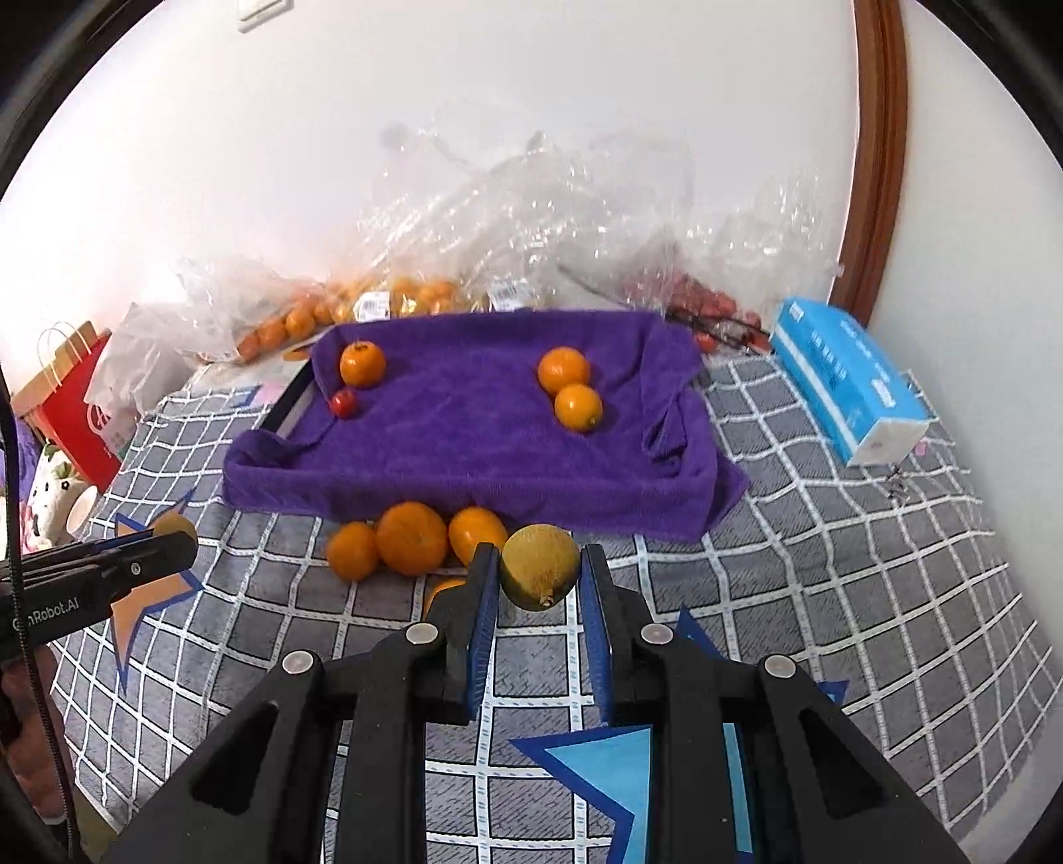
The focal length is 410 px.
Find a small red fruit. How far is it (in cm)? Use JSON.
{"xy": [345, 403], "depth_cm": 30.9}
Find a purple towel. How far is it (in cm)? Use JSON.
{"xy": [459, 427], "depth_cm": 30.3}
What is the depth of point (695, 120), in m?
0.340
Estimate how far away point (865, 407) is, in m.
0.224
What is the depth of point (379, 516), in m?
0.242
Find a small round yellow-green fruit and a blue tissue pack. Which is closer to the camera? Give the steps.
Small round yellow-green fruit: at (540, 556), depth ≈ 10.8 cm
Blue tissue pack: at (858, 397), depth ≈ 23.1 cm
Depths: 10.8 < 23.1
Closer to the camera: small round yellow-green fruit
